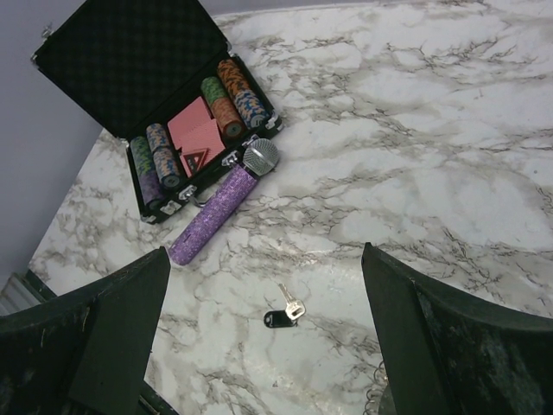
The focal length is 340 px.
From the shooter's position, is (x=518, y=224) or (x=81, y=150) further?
(x=81, y=150)

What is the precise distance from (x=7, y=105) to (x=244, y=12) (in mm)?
542

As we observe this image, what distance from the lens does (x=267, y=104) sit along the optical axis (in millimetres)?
551

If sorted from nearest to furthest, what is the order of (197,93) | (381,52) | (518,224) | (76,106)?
(518,224) → (381,52) → (197,93) → (76,106)

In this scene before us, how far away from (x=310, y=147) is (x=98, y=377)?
0.466 m

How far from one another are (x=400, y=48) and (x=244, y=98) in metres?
0.253

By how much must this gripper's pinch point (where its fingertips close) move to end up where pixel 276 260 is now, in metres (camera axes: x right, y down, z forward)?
(0.003, 0.053, 0.332)

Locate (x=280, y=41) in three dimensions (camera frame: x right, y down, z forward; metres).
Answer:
(0.003, -0.321, 0.644)

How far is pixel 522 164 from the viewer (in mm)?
377

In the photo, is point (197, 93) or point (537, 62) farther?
point (197, 93)

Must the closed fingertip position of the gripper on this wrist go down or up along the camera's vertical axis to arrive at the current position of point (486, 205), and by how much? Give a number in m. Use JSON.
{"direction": "up", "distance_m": 0.024}

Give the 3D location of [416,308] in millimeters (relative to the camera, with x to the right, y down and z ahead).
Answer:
(37, 27, 92)

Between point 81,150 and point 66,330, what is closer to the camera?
point 66,330

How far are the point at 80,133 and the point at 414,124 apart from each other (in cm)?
77.7

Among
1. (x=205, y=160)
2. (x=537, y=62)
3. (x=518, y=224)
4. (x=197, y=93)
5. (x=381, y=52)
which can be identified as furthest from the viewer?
(x=197, y=93)

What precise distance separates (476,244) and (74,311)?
1.296ft

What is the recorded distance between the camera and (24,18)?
0.695 metres

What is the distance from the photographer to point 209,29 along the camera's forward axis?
0.624 meters

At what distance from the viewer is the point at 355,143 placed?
488mm

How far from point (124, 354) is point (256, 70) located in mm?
625

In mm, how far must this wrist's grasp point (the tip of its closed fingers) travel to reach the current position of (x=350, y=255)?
304

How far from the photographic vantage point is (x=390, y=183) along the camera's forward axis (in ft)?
1.450

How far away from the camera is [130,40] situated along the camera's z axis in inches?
24.02

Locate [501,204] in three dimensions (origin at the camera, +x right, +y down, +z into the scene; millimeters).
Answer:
(247, -5, 373)

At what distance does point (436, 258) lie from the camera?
385 mm

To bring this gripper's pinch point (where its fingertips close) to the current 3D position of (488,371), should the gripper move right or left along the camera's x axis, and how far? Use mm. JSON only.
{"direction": "right", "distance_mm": 44}

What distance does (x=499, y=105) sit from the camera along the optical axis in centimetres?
41.1
